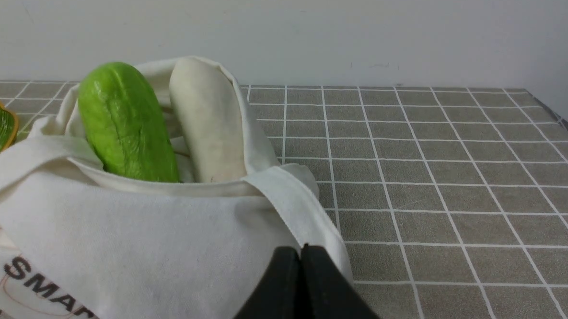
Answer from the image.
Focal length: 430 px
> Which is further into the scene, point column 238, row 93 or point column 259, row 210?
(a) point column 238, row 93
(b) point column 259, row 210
(a)
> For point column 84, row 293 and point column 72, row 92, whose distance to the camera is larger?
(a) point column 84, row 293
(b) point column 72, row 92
(b)
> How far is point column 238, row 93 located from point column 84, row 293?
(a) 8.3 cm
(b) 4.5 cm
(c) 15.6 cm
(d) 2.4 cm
(c)
